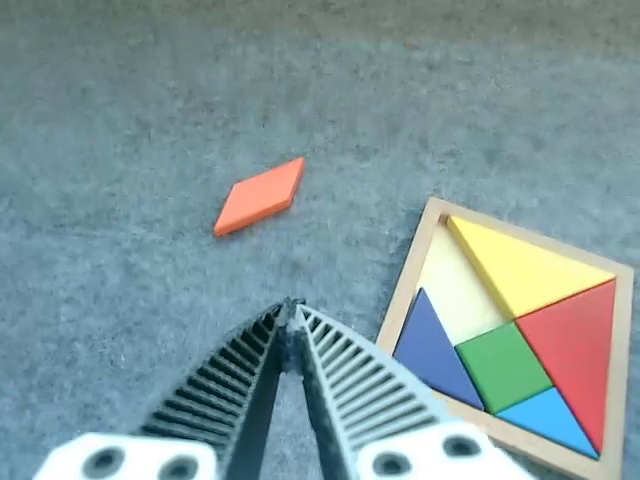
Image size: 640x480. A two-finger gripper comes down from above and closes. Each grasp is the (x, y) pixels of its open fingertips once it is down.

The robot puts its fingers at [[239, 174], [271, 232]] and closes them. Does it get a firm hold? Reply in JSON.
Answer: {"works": true}

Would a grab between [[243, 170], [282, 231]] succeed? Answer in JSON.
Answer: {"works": true}

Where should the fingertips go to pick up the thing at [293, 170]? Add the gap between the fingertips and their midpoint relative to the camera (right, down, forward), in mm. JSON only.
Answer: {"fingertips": [[245, 172], [280, 228]], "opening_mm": 49, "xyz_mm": [-35, -25, 277]}

